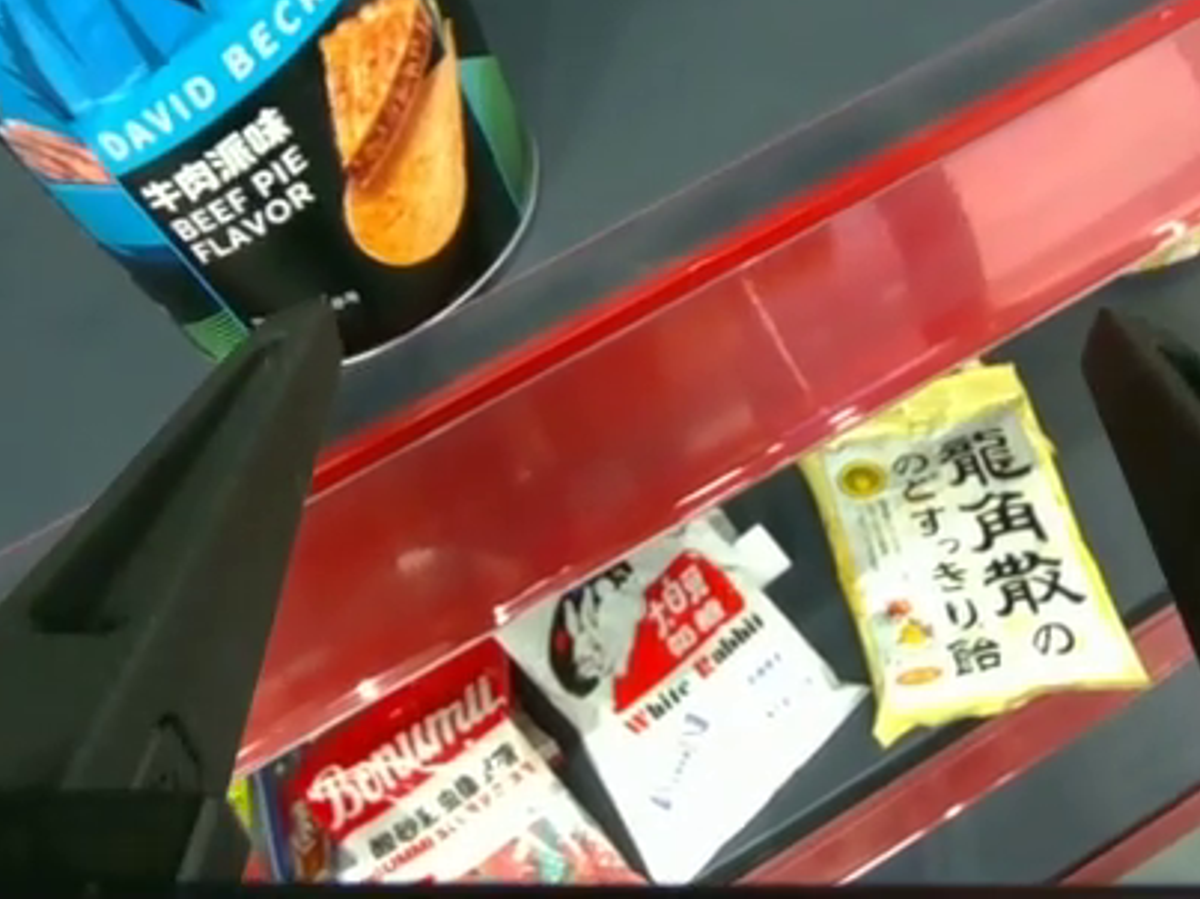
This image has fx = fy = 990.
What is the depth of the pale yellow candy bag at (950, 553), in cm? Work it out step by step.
True size ≈ 12.6 cm
Endpoints: (841, 584), (1073, 520)
Size in pixels = √((1073 − 841)² + (584 − 520)²) = 241 px
Depth = focal length × true size / size in pixels = 990 × 12.6 / 241 = 51.8 cm
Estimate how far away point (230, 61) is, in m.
0.110
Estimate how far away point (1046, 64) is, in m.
0.157
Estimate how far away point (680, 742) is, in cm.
49.8
